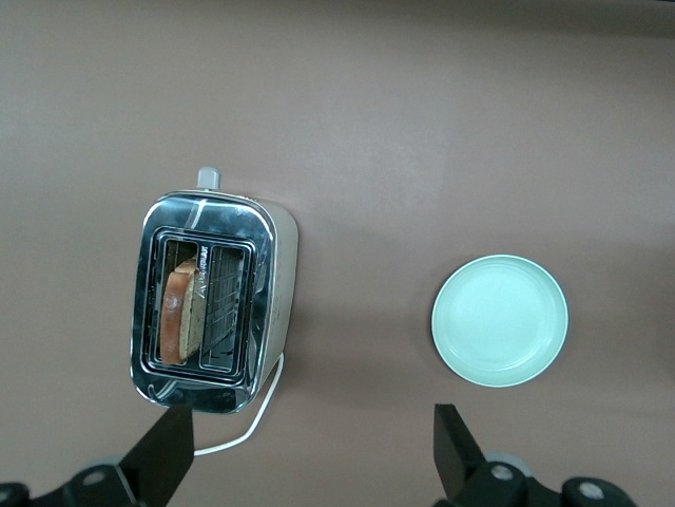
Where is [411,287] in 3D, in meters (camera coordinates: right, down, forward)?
(0.108, 0.045, 0.623)

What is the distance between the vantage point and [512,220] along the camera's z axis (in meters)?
0.61

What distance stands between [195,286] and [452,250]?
0.37 meters

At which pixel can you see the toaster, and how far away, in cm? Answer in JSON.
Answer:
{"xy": [212, 301], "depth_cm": 47.0}

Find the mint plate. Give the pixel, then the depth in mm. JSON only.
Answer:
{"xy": [500, 321], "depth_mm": 615}

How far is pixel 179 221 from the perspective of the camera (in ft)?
1.45

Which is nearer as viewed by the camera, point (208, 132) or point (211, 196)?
point (211, 196)

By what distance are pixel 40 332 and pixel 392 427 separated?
1.929ft

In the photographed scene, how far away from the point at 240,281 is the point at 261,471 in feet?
1.26

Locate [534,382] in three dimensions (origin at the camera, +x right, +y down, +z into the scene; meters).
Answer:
(0.299, 0.193, 0.627)

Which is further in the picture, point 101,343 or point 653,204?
point 101,343

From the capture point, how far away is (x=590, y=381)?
62.3cm

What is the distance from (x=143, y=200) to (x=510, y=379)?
625 mm

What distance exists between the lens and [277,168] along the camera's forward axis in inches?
24.28

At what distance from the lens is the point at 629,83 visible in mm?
583

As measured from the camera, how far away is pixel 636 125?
58.7cm

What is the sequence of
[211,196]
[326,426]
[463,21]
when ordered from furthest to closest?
[326,426]
[463,21]
[211,196]

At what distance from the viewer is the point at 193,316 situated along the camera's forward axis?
44.7cm

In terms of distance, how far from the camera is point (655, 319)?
2.001 ft
